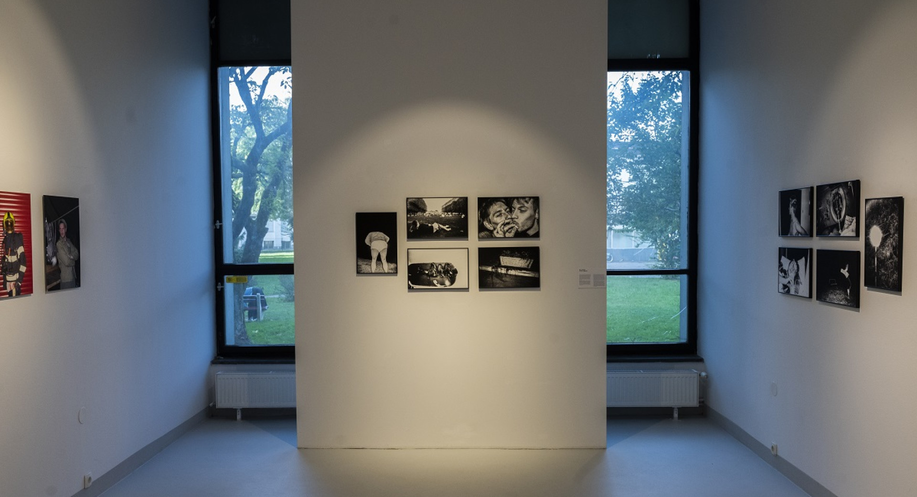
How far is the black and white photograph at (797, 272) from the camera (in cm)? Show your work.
Edge pixels: (795, 247), (795, 296)
Real size ≈ 34.0 cm
Apparent size = 296 − 247 = 49 px
Focal length ≈ 680 px
Depth = focal length × real size / apparent size = 680 × 34.0 / 49 = 471.8 cm
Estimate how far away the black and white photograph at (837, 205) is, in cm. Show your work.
Edge pixels: (837, 182), (837, 237)
Real size ≈ 34.1 cm
Apparent size = 237 − 182 = 55 px
Depth = focal length × real size / apparent size = 680 × 34.1 / 55 = 421.6 cm
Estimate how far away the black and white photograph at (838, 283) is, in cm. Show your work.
Edge pixels: (838, 249), (838, 305)
Real size ≈ 34.2 cm
Apparent size = 305 − 249 = 56 px
Depth = focal length × real size / apparent size = 680 × 34.2 / 56 = 415.3 cm
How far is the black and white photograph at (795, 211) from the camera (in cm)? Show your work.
Edge pixels: (795, 188), (795, 237)
Real size ≈ 33.8 cm
Apparent size = 237 − 188 = 49 px
Depth = focal length × real size / apparent size = 680 × 33.8 / 49 = 469.1 cm
